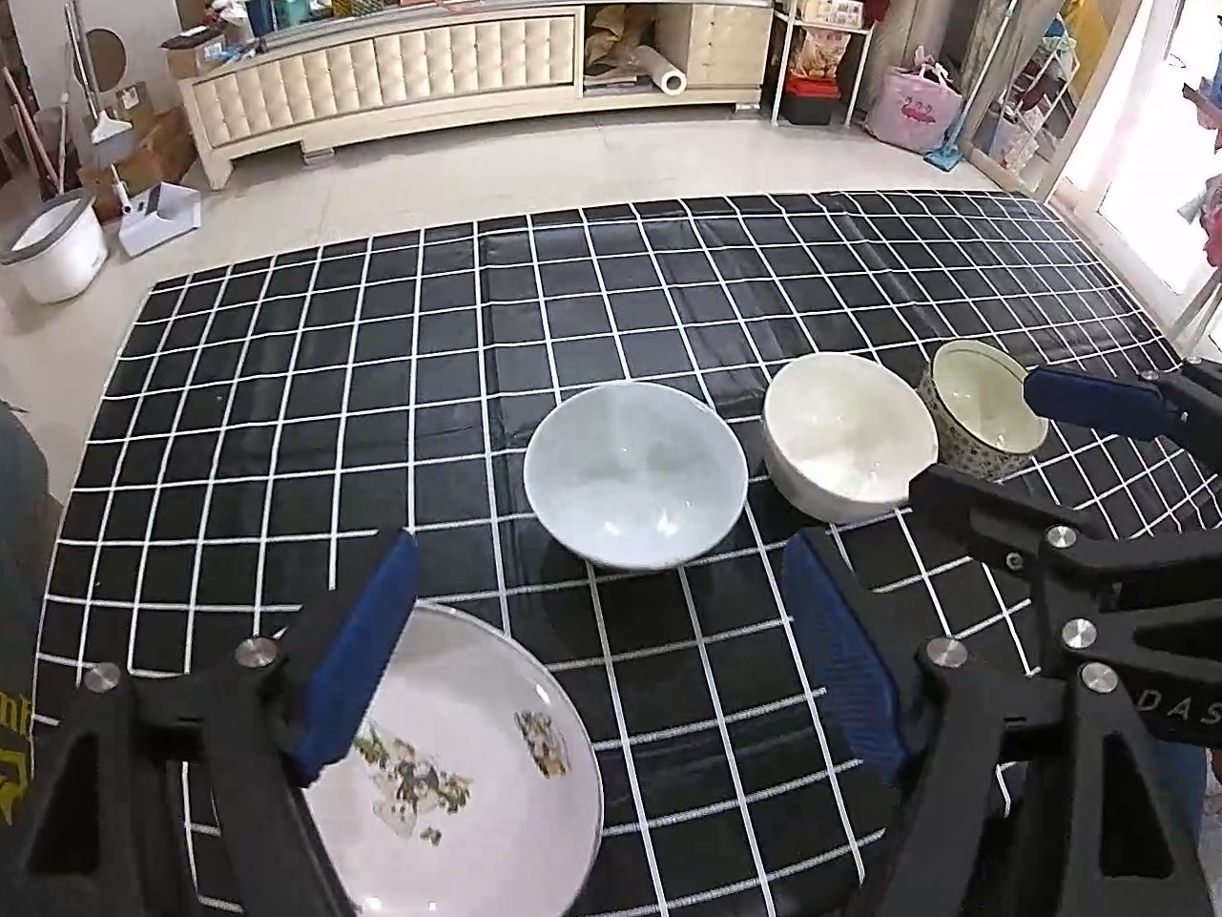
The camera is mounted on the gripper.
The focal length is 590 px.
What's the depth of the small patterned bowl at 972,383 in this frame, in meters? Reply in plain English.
The depth of the small patterned bowl at 972,383 is 0.366 meters.
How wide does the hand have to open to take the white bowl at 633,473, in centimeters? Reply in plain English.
The width across the white bowl at 633,473 works out to 11.3 centimeters.
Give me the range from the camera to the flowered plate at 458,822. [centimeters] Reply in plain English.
The z-distance from the camera to the flowered plate at 458,822 is 19.6 centimeters.
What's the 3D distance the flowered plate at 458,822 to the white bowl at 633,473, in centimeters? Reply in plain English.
The actual distance between the flowered plate at 458,822 and the white bowl at 633,473 is close to 20.8 centimeters.
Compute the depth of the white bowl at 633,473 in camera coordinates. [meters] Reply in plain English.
In camera coordinates, the white bowl at 633,473 has a depth of 0.326 meters.
